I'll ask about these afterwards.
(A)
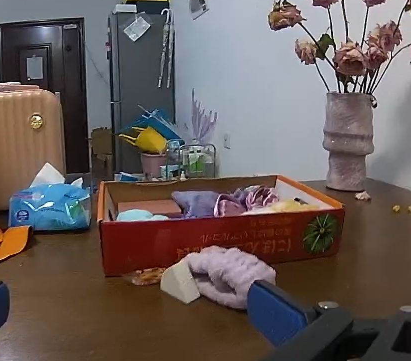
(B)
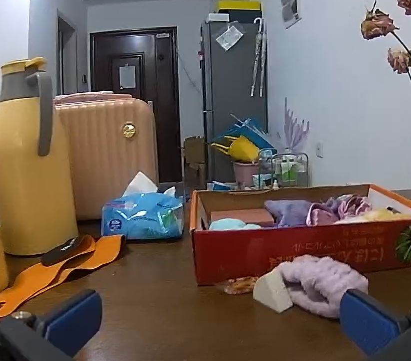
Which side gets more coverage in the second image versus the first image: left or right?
left
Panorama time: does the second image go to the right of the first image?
no
